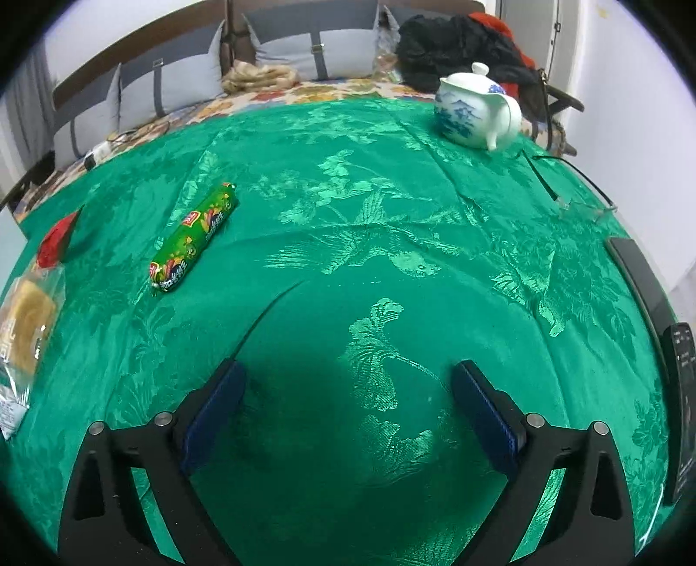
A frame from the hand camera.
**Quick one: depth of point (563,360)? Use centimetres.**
Approx. 11.3cm.

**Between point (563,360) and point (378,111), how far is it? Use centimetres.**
Approx. 38.9cm.

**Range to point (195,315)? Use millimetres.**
Approx. 137mm.

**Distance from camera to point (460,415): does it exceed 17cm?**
No.

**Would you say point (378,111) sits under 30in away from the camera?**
Yes.

